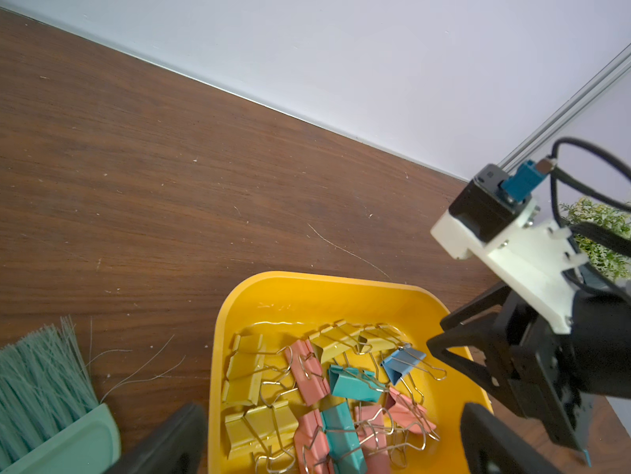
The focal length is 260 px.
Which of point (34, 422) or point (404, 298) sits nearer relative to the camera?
point (34, 422)

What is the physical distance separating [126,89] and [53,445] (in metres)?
0.364

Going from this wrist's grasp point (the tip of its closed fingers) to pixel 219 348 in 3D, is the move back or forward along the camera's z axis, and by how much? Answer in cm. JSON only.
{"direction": "forward", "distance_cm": 8.0}

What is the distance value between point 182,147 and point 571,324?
0.401 meters

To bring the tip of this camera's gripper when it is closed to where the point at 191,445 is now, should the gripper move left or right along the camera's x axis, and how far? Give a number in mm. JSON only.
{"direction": "left", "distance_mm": 43}

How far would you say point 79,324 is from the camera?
8.00 inches

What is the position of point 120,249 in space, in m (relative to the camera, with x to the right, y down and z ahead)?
(-0.173, 0.012, 0.246)

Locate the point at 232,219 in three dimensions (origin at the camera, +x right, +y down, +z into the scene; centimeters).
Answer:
(-9.5, -1.7, 31.7)

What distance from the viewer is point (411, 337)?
310 mm

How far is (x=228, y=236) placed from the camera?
0.301 meters

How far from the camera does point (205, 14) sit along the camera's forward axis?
39.5cm

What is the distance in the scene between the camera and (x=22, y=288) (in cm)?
20.3

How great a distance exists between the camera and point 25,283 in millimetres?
205

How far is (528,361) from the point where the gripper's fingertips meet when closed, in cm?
11.5

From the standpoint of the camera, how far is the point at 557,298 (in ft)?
0.453

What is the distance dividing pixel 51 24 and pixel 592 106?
37.73 inches

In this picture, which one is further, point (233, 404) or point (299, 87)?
point (299, 87)

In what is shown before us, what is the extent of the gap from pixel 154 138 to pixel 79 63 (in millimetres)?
132

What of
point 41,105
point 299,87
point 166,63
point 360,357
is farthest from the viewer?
point 299,87

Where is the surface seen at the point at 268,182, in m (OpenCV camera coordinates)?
(-0.064, -0.068, 0.378)

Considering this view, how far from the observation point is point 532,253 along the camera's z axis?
142 millimetres

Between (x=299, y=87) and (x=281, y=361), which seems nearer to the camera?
(x=281, y=361)

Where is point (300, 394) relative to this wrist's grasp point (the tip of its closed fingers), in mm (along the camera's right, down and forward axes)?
(-18, 76, 139)

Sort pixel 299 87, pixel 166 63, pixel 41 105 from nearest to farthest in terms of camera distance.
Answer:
pixel 41 105 < pixel 166 63 < pixel 299 87

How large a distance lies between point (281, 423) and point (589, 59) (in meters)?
0.820

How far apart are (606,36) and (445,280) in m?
0.547

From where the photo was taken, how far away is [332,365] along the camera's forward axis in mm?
250
